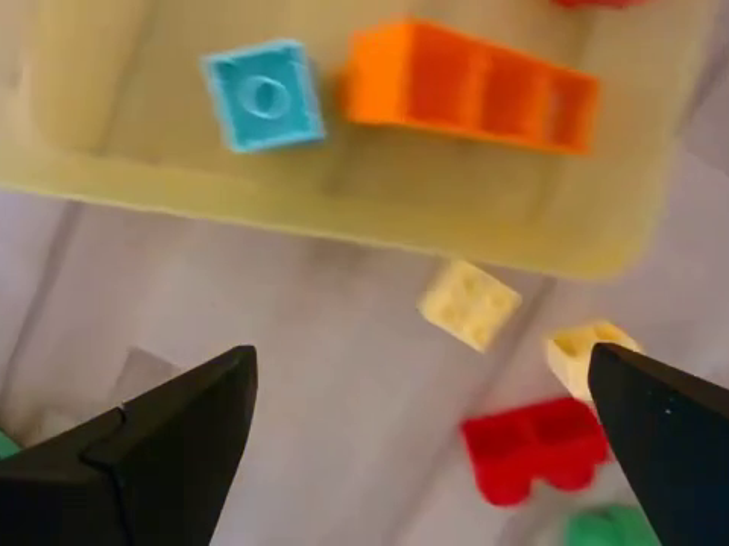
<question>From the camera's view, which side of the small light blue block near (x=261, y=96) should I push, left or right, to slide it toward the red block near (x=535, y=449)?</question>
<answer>left</answer>
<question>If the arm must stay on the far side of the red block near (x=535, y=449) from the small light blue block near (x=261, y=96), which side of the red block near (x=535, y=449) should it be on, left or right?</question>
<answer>right</answer>
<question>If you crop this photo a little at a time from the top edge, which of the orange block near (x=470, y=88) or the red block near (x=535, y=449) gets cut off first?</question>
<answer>the orange block</answer>
